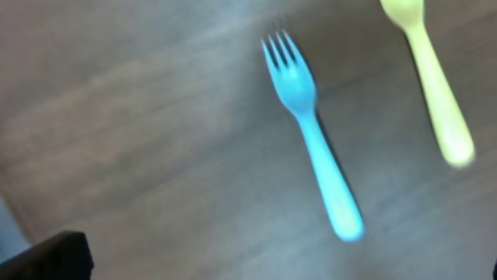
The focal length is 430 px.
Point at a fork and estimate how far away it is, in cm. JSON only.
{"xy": [292, 75], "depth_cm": 27.7}
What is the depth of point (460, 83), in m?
0.286
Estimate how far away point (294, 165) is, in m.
0.304
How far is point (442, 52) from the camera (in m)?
0.279
